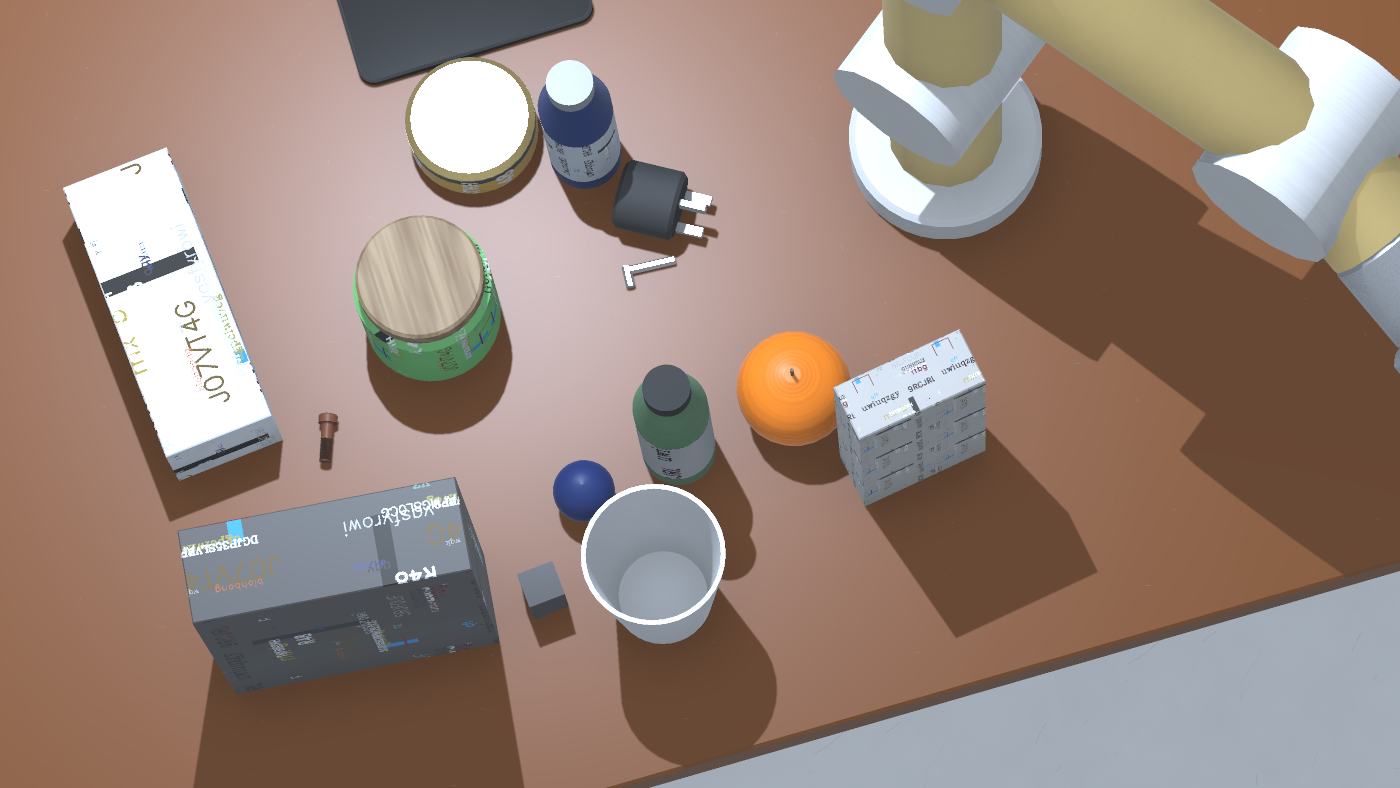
Q: How far does the plug at (x=656, y=201) sit from the ball at (x=582, y=489)?
A: 0.20 metres
Q: How far does the spot at (x=387, y=277) sit from the cup at (x=654, y=561)?
A: 0.25 metres
Q: How far does the bottle at (x=674, y=425) sit from the spot at (x=834, y=391)?
A: 0.11 metres
Q: How far does the spot at (x=195, y=443) sit from the spot at (x=208, y=455)?
A: 0.03 metres
Q: How far does the spot at (x=1245, y=318) sit from the spot at (x=662, y=561)?
A: 0.41 metres
Q: Estimate the camera's range to the ball at (x=582, y=489).
A: 3.46 metres
